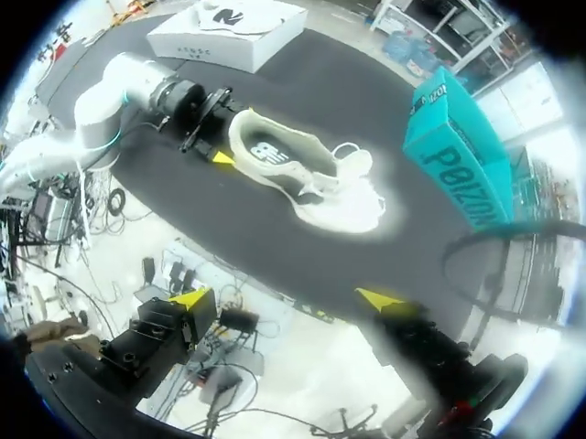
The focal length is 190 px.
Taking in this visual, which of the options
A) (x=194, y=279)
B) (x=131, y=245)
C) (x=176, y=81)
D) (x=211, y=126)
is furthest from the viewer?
(x=131, y=245)

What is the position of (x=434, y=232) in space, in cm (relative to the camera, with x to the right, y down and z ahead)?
(36.8, 2.8, 37.9)

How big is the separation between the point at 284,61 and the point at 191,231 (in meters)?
0.45

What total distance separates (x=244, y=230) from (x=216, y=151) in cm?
14.6

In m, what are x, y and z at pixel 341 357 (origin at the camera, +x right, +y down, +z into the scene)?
(0.384, 0.964, 1.087)

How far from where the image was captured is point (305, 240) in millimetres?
342

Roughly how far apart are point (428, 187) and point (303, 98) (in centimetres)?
37.1

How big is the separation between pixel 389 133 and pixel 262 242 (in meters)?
0.38

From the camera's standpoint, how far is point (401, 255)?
0.36 m

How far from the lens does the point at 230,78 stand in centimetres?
34.6

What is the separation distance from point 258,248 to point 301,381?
1.34 meters

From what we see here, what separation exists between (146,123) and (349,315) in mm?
617

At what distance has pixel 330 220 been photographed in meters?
0.31

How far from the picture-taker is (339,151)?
0.36 metres

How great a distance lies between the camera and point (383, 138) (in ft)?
1.24

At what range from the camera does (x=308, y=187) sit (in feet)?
0.90

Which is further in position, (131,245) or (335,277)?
(131,245)

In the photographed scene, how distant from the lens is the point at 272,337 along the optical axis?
0.96 m

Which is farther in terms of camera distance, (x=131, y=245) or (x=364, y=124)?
(x=131, y=245)

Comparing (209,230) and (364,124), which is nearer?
(209,230)

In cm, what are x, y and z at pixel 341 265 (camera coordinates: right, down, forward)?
(10.1, 8.3, 34.7)

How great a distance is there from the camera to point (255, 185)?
338 millimetres

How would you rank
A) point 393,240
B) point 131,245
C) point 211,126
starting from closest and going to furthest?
point 211,126 < point 393,240 < point 131,245
